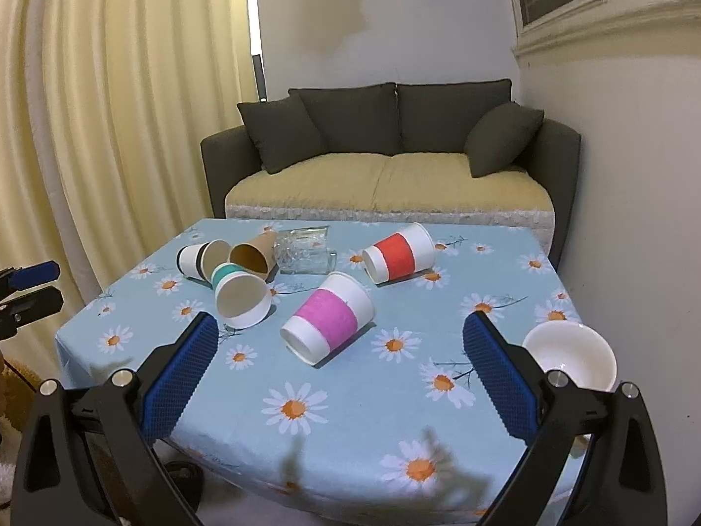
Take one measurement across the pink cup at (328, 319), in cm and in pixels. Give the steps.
Actual span: about 6.1 cm
Endpoints: (308, 299), (347, 339)
Span in the image = sqrt((347 - 308)^2 + (339 - 299)^2) = 56 px
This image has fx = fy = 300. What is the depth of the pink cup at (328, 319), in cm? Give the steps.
Distance = focal length * actual span / span in the image = 300 * 6.1 / 56 = 32.7 cm
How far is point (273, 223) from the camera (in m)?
0.684
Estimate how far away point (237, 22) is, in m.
1.407
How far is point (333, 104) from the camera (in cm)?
134.2
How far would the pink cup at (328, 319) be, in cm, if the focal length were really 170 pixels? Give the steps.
Distance = focal length * actual span / span in the image = 170 * 6.1 / 56 = 18.5 cm
